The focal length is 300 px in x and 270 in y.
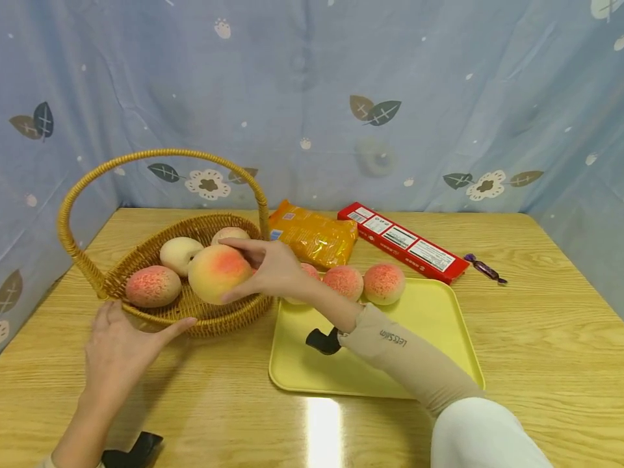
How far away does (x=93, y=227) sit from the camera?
0.62 metres

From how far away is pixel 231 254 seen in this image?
37.6 centimetres

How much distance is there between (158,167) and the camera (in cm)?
62.1

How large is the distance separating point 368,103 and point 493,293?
43.8cm

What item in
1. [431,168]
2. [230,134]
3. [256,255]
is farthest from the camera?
[431,168]

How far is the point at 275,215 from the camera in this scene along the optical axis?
0.66 meters

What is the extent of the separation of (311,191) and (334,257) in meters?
0.19

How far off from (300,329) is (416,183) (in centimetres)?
42.0

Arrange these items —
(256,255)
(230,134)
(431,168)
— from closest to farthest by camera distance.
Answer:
(256,255) → (230,134) → (431,168)

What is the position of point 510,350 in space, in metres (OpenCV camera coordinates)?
(0.311, 0.203, 0.471)

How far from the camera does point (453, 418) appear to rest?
0.28m

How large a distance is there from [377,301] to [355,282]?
5.3 cm

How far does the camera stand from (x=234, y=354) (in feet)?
1.50

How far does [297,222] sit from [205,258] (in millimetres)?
285

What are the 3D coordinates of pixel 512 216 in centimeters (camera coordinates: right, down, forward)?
(49.4, -4.8, 74.1)

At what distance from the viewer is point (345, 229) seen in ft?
2.00

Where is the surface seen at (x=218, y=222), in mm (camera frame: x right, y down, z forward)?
(-179, -24, 583)

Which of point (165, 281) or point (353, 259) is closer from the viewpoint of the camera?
point (165, 281)

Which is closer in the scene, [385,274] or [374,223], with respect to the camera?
[385,274]

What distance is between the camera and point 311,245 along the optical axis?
58.5 centimetres

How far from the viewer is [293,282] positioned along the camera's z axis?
0.35 metres

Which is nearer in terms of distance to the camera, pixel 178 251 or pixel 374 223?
pixel 178 251

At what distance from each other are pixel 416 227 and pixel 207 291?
49.2cm
